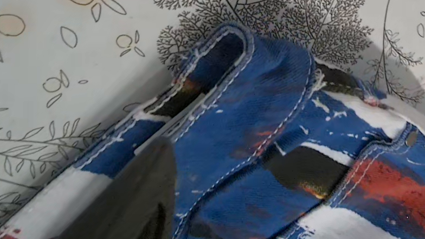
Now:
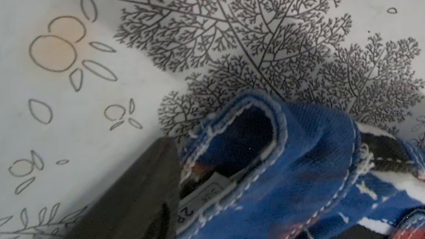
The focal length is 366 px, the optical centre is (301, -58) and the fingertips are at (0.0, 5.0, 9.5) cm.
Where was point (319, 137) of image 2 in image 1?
[281, 59]
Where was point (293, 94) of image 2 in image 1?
[262, 34]
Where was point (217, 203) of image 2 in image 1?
[202, 104]
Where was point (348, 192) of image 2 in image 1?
[306, 105]
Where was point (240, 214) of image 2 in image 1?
[221, 119]
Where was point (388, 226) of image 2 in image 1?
[349, 158]
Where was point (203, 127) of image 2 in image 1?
[191, 51]
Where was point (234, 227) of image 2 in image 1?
[216, 132]
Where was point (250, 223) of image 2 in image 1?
[229, 129]
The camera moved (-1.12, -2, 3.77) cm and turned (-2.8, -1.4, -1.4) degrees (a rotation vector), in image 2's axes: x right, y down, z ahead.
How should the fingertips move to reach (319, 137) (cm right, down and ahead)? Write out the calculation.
Match in image 1: (281, 59)
Lens distortion: small
Without the rotation = (281, 59) rotated by (2.8, 1.4, 1.4) degrees = (288, 39)
Shift in y = 39 − 137 = -98 px
Pixels from centre = 39 − (-58) = 97 px
Depth = (focal length × move down − pixels from centre × move ahead) ÷ shift = (366 × (-2) − 97 × 3.77) ÷ (-98) = (-732 − 365.69) ÷ (-98) = -1097.69 ÷ (-98) = 11.2 cm
Right of the camera ≈ 0.5 cm
Down from the camera ≈ 5.6 cm
From the fingertips = (right, down, depth) − fingertips = (0.5, 5.6, 11.2) − (0.0, 5.0, 9.5) = (0.5, 0.6, 1.7) cm
If I closed now, would that point be between the fingertips? maybe
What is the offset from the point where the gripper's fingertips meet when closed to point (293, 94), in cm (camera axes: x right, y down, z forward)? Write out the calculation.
Match in image 1: (262, 34)
Lens distortion: small
Without the rotation = (262, 34) rotated by (2.8, 1.4, 1.4) degrees = (269, 14)
Shift in y = 14 − 94 = -80 px
Pixels from centre = 14 − (-58) = 72 px
Depth = (focal length × move down − pixels from centre × move ahead) ÷ shift = (366 × (-2) − 72 × 3.77) ÷ (-80) = (-732 − 271.44) ÷ (-80) = -1003.44 ÷ (-80) = 12.5 cm
Right of the camera ≈ -0.3 cm
Down from the camera ≈ 4.9 cm
From the fingertips = (right, down, depth) − fingertips = (-0.3, 4.9, 12.5) − (0.0, 5.0, 9.5) = (-0.3, -0.1, 3.0) cm
If I closed now, would that point be between the fingertips? no
